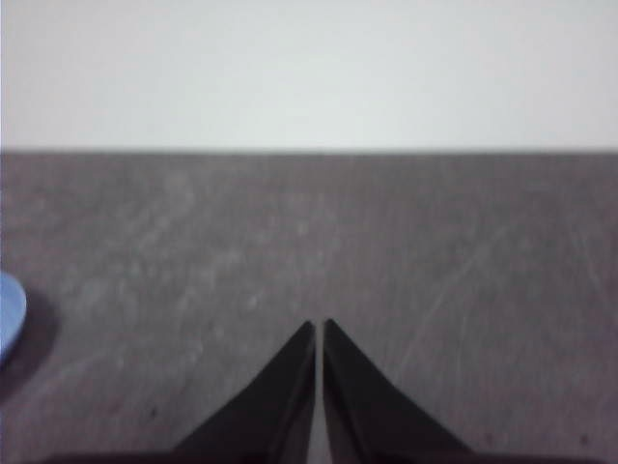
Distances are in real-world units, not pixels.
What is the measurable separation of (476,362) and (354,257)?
0.158 m

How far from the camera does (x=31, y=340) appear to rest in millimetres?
324

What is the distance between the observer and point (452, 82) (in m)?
0.663

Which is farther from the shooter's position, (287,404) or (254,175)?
(254,175)

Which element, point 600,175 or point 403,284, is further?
point 600,175

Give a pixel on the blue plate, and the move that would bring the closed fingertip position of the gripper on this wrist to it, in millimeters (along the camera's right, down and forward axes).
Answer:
(11, 314), offset (-234, 34, 209)

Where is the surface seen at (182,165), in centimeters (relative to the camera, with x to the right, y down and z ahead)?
(-20.4, -9.9, 66.5)

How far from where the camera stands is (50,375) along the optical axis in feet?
0.962

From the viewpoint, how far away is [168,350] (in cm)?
31.4

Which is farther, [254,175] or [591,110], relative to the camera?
[591,110]

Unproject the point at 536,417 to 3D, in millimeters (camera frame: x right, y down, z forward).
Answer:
(132, 112, 262)

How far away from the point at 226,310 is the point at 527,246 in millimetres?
303

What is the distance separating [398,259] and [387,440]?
35.9 centimetres

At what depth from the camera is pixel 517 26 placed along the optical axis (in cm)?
62.3

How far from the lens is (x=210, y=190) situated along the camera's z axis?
0.578m

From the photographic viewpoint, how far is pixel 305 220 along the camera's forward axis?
49.6 cm

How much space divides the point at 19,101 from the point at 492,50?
29.29 inches

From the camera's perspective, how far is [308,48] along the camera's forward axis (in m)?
0.650
